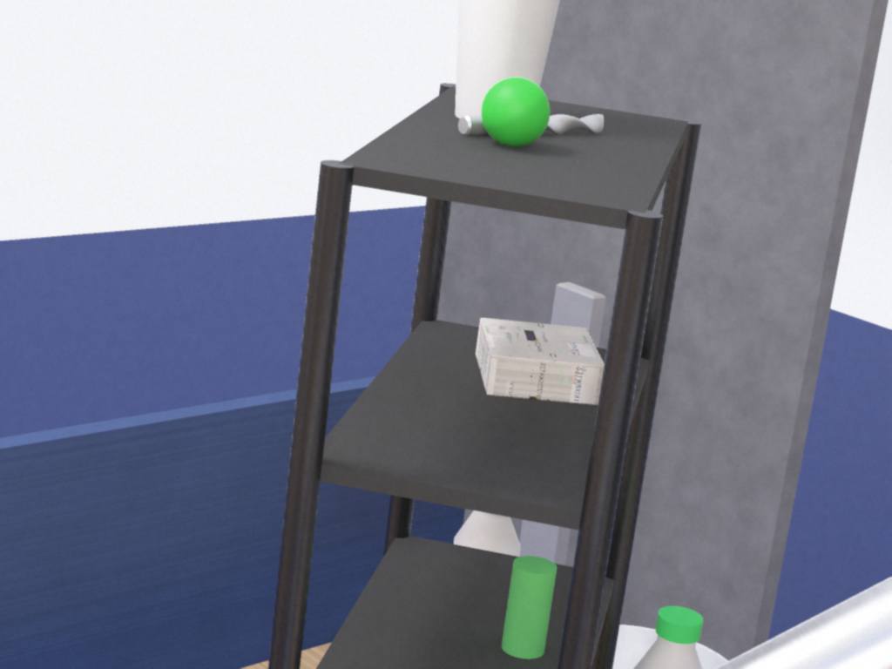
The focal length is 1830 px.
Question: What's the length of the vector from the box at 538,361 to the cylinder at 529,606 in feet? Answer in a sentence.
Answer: The direct distance between the box at 538,361 and the cylinder at 529,606 works out to 0.5 ft.

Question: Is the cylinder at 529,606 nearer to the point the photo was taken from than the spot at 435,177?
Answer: No.

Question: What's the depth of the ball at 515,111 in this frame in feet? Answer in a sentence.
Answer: In camera coordinates, the ball at 515,111 has a depth of 3.4 ft.

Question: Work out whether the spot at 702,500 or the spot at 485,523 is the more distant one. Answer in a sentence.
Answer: As for the spot at 702,500 and the spot at 485,523, the farther away is the spot at 702,500.

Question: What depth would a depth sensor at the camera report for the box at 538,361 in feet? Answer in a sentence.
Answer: The z-distance from the camera to the box at 538,361 is 3.8 ft.

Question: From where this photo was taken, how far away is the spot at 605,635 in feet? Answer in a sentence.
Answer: The spot at 605,635 lies at roughly 4.3 ft from the camera.

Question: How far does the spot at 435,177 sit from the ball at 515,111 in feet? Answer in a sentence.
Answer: The straight-line distance between the ball at 515,111 and the spot at 435,177 is 0.3 ft.

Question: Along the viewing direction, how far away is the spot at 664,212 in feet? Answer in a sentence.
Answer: The distance between the lens and the spot at 664,212 is 4.1 ft.

